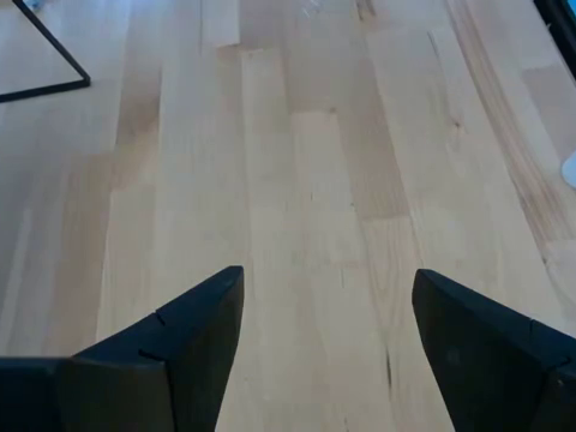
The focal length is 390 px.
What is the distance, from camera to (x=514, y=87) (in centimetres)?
38.0

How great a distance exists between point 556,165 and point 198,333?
1.241 ft

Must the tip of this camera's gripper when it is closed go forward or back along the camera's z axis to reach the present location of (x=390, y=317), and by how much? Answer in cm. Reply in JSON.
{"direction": "forward", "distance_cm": 19.7}

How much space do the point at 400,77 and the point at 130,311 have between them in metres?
0.35

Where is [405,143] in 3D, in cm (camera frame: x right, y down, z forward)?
(11.2, -6.9, 36.9)

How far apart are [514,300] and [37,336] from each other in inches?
15.80

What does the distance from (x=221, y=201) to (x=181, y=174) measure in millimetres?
54

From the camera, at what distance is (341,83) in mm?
409

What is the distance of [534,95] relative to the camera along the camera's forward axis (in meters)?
0.37

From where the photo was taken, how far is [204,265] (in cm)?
34.6

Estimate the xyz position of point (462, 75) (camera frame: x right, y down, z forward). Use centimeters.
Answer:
(17.9, -14.4, 39.3)

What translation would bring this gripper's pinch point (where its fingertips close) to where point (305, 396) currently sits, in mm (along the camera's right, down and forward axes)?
(1, 117, 183)

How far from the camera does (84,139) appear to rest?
1.393 ft

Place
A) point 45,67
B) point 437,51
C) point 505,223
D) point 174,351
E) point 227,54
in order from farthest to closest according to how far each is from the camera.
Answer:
point 45,67 > point 227,54 > point 437,51 > point 505,223 > point 174,351

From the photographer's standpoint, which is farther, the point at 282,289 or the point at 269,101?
the point at 269,101

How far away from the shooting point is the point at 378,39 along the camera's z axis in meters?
0.43

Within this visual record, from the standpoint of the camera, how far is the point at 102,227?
1.235ft

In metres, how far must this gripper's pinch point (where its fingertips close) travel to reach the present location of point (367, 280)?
0.22

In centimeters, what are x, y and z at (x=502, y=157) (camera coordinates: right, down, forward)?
(19.6, -5.3, 35.0)

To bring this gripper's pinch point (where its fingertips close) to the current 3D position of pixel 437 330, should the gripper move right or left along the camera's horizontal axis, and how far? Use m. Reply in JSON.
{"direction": "right", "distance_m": 0.023}

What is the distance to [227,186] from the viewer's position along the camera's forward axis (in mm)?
376

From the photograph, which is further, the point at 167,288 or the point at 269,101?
the point at 269,101

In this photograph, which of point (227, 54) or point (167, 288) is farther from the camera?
point (227, 54)

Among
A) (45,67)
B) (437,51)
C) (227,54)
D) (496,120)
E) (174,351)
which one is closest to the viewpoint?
(174,351)

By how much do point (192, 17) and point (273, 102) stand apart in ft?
0.58

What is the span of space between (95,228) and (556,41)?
50.9 centimetres

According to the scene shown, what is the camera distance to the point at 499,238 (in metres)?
0.32
